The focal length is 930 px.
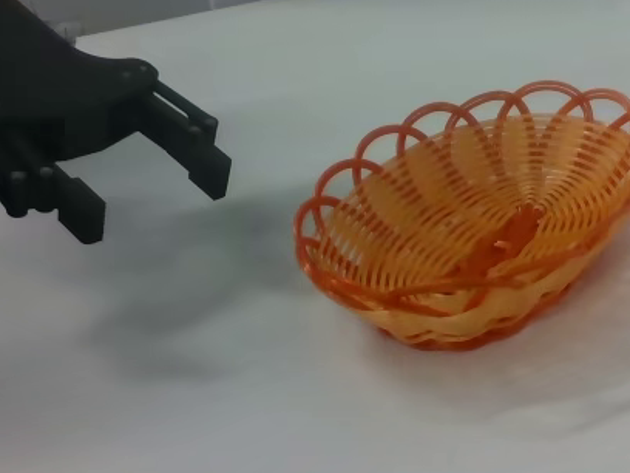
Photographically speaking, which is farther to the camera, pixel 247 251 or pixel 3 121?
pixel 247 251

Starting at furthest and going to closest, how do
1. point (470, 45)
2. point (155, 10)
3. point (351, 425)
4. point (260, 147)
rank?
1. point (155, 10)
2. point (470, 45)
3. point (260, 147)
4. point (351, 425)

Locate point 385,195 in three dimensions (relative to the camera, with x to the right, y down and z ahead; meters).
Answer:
(0.029, -0.017, 0.380)

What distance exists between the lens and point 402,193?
0.381 metres

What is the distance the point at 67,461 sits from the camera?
1.046 ft

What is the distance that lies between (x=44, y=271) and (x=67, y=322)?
2.06 inches

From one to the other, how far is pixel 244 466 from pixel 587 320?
0.437 feet

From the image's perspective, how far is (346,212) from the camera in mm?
374

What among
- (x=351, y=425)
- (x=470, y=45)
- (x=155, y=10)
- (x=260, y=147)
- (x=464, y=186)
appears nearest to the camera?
(x=351, y=425)

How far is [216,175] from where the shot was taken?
1.287 feet

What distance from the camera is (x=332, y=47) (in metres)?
0.672

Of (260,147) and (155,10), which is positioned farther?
(155,10)

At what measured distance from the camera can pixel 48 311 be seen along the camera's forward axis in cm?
40.8

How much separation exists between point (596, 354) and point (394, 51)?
0.366 m

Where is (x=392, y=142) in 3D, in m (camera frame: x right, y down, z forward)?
(0.042, -0.050, 0.501)

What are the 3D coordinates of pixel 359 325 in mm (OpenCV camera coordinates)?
(17, 34, 359)

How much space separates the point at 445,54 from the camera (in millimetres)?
617

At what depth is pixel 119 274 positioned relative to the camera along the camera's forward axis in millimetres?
426

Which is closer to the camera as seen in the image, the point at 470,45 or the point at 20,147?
the point at 20,147

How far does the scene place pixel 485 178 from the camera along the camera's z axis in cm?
38.7

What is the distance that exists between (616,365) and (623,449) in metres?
0.040

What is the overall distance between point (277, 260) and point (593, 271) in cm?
13.7

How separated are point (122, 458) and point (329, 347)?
8.2 cm
